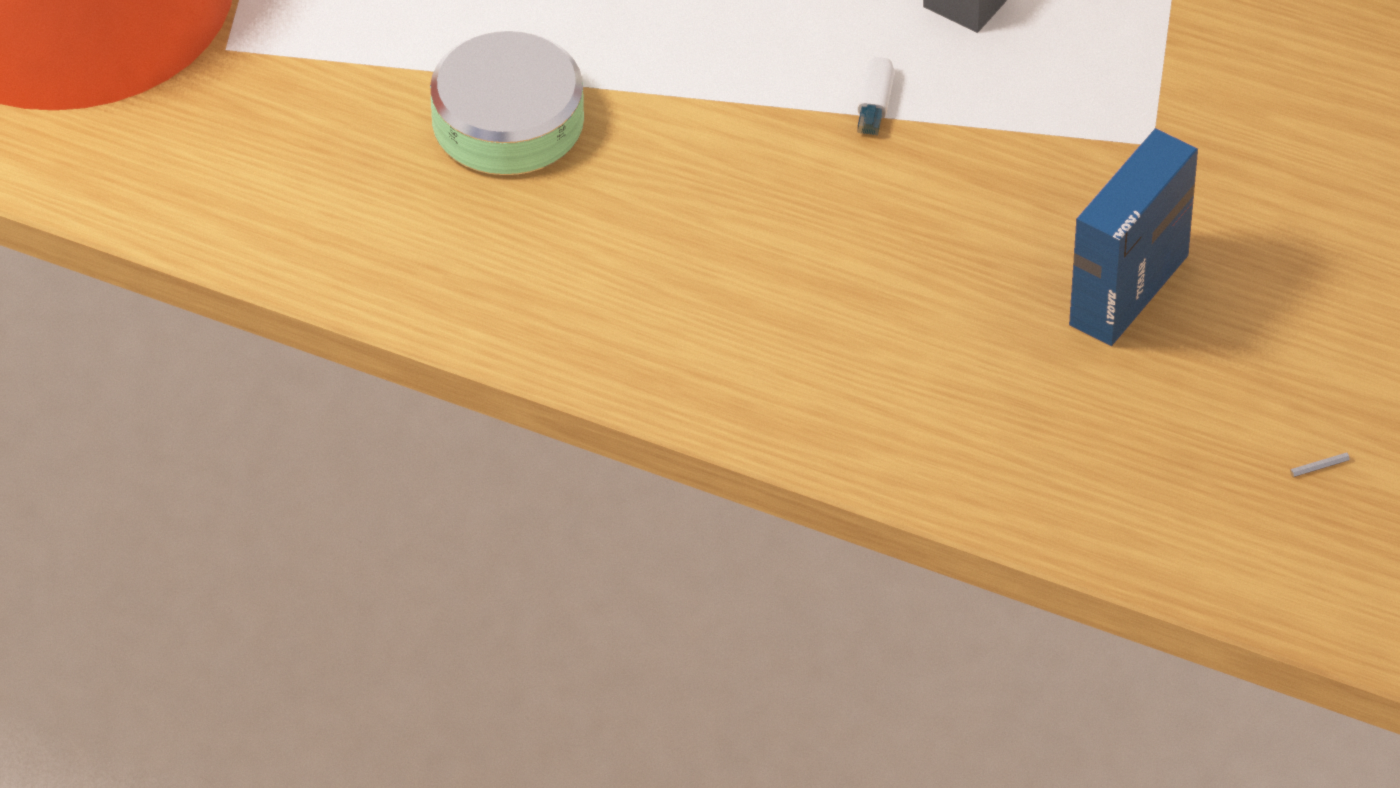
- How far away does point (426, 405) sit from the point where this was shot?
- 4.02 meters
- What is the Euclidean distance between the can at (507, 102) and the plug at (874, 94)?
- 0.21 meters
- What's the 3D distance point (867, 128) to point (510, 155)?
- 0.20 meters
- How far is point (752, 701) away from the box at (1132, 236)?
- 0.85 meters
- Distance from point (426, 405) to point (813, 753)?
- 0.40 meters
